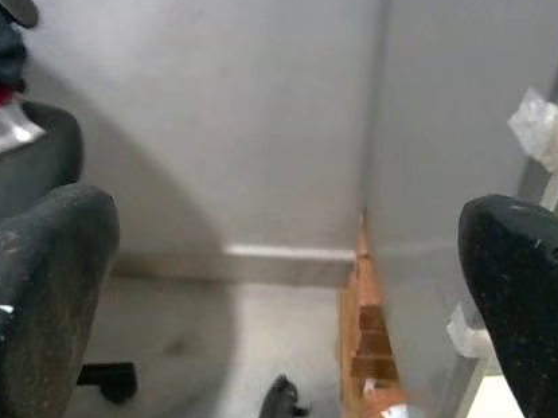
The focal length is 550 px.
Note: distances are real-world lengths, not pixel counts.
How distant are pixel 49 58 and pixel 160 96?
0.574ft

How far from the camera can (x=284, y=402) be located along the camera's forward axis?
34.76 inches

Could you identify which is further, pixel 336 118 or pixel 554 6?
pixel 336 118

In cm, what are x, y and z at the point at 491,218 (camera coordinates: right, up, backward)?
(3.4, -0.1, -9.0)

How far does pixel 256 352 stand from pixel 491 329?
2.918 ft

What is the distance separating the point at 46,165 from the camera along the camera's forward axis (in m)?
0.619

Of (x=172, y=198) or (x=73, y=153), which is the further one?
(x=172, y=198)

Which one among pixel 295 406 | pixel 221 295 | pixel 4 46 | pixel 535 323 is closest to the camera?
pixel 535 323

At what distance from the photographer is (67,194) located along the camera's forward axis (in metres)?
0.089

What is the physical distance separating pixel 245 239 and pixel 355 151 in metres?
0.266

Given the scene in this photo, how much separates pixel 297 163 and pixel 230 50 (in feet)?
0.699

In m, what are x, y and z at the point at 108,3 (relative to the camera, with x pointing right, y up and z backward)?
(-0.239, 0.288, -0.741)

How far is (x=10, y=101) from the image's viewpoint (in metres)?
0.615

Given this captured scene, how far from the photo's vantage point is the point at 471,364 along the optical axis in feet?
1.586

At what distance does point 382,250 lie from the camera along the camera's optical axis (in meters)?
0.773

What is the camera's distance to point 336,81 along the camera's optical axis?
80.6 cm

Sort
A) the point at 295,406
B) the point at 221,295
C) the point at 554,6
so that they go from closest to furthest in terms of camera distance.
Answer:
the point at 554,6 < the point at 295,406 < the point at 221,295

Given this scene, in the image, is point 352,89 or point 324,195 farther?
point 324,195

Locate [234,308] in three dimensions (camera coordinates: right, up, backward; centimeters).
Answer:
(-8.3, -18.2, -101.3)

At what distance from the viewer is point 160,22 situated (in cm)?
75.8

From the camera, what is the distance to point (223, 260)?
3.330 feet

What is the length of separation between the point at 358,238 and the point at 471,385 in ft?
1.391

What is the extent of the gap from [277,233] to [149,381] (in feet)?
1.081
